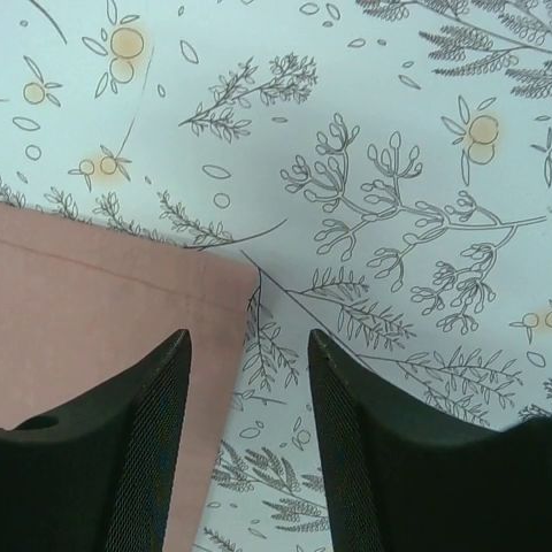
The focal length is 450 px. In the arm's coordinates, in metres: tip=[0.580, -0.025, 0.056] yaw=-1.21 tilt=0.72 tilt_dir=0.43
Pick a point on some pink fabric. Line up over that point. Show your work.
Pink fabric: at (17, 307)
Spot straight below the gripper: (255, 313)
Offset right in the picture: about -0.103 m
Offset up in the picture: about 0.001 m
Picture right, in the arm's axes = (cos(yaw), sin(yaw)) = (cos(-1.21), sin(-1.21)) = (0.353, -0.936)
Picture up, in the arm's axes = (-sin(yaw), cos(yaw)) = (0.936, 0.353)
Move = offset right * picture right + offset up * picture up = -0.103 * (0.353, -0.936) + 0.001 * (0.936, 0.353) = (-0.035, 0.097) m
Target = tip + move = (0.580, -0.025) + (-0.035, 0.097) = (0.545, 0.072) m
Length of the move = sqrt((-0.035)^2 + 0.097^2) = 0.103 m
Already lined up (within 0.02 m)? 0.103 >= 0.02, so no
